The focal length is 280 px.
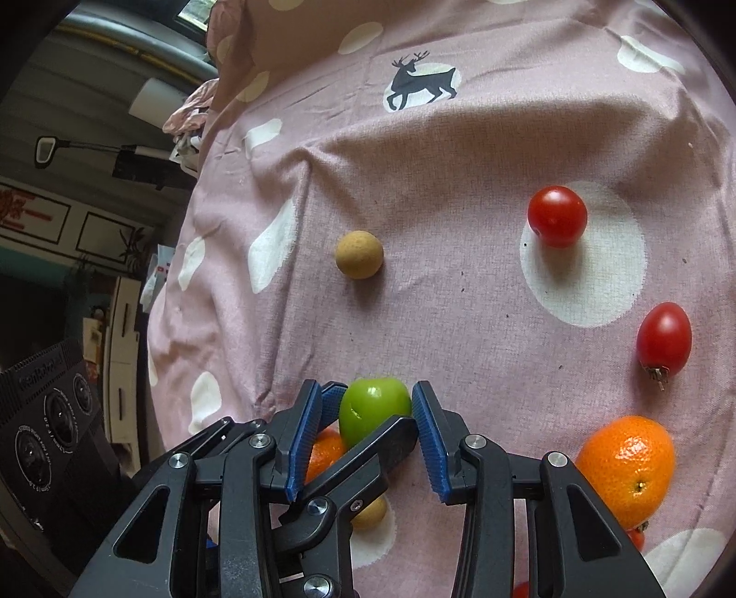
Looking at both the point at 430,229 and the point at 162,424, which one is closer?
the point at 430,229

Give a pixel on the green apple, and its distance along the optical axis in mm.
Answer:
[374, 412], 116 mm

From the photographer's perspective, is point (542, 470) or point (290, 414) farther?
point (290, 414)

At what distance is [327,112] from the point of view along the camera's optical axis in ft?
0.723

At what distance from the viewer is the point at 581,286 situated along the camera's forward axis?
10.1 cm

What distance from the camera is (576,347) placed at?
9.9 centimetres

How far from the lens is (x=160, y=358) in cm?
30.6

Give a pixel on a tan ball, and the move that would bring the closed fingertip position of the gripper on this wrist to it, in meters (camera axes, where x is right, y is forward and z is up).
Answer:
(359,254), offset (-0.005, 0.019, 0.069)

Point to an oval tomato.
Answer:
(664, 340)

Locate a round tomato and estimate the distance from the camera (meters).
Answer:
(557, 216), 0.094 meters

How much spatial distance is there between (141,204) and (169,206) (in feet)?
0.777

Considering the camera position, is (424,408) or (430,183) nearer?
(424,408)

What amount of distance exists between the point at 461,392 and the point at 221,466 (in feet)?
0.343

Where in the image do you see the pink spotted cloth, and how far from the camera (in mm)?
(460, 152), 125 mm

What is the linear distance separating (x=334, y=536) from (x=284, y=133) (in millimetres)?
331

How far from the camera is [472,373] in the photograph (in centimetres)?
12.3

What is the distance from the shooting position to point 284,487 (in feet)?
0.209

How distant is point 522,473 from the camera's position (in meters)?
0.065

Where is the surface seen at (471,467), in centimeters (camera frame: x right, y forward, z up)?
(3.0, 7.0, -4.4)

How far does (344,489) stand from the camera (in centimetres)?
7.9

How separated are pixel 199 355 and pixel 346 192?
219 millimetres

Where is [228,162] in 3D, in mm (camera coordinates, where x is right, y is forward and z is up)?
(-187, 309, 207)
